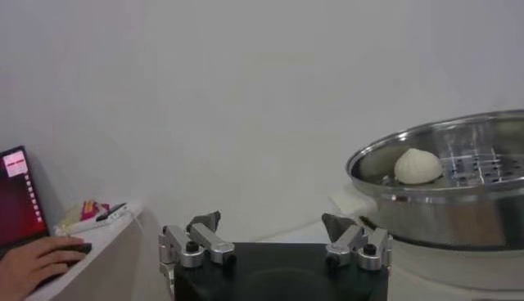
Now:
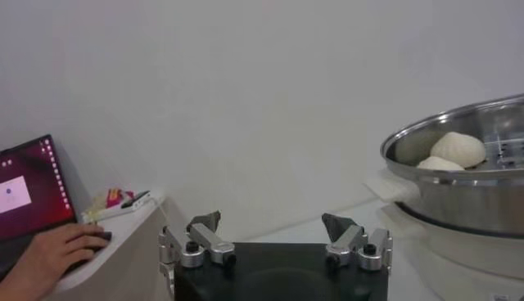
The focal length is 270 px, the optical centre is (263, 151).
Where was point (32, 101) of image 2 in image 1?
[4, 111]
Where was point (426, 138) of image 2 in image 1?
[389, 154]
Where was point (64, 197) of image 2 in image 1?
[36, 210]
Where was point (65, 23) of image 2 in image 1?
[42, 35]
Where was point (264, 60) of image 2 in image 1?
[241, 76]
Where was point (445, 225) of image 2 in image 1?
[399, 238]
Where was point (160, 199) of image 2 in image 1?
[136, 212]
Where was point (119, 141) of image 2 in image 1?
[95, 153]
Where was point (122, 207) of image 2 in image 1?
[97, 220]
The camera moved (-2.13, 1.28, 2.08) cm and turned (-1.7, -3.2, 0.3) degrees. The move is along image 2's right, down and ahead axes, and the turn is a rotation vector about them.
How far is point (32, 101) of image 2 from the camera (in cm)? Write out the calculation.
Match in image 1: (4, 111)
Lens distortion: small
With the camera's turn undone = (4, 111) rotated by (1.7, 3.2, -0.3) degrees = (30, 106)
Shift in y = 106 - 101 = 5 px, too small to triangulate
Depth by eye ≈ 70.7 cm
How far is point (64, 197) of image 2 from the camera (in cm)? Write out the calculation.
Match in image 1: (36, 210)
Lens distortion: small
With the camera's turn undone = (36, 210) rotated by (1.7, 3.2, -0.3) degrees = (62, 200)
Shift in y = 200 - 197 = 3 px, too small to triangulate
Depth by eye ≈ 72.4 cm
